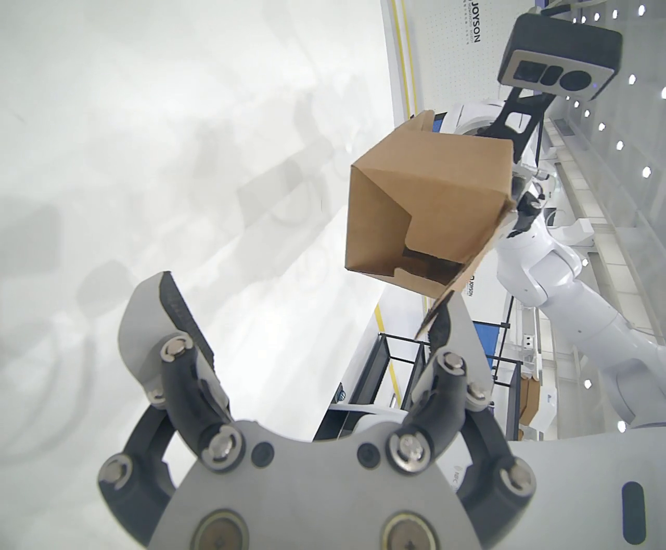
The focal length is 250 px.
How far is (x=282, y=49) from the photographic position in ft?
0.77

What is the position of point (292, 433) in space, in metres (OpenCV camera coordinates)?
(-0.034, 0.206, 0.329)

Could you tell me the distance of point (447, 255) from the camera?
14.1cm

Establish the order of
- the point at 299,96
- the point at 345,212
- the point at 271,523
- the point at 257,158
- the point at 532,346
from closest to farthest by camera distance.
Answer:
the point at 271,523 < the point at 257,158 < the point at 299,96 < the point at 345,212 < the point at 532,346

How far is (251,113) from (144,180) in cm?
11.7

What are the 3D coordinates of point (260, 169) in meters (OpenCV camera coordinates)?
(-0.054, -0.103, 0.233)

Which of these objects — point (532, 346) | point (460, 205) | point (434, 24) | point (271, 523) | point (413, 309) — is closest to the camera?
point (271, 523)

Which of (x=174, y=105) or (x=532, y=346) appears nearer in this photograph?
(x=174, y=105)

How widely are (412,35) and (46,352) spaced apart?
3225 millimetres

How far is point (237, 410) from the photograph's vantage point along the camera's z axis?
0.24 m

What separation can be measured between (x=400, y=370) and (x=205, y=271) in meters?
3.14

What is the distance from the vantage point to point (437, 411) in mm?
67

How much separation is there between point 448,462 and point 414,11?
319.5 centimetres

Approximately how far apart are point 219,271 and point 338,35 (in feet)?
1.16

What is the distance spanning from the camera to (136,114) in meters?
0.14

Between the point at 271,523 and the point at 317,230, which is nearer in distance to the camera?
the point at 271,523

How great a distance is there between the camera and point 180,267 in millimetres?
178

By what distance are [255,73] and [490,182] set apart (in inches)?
8.58

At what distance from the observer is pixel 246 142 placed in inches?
8.47

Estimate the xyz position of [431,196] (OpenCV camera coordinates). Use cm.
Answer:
(5.7, -4.2, 12.5)

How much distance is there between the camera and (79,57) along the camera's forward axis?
0.11m

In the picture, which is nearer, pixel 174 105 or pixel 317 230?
pixel 174 105

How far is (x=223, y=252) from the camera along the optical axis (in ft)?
0.68
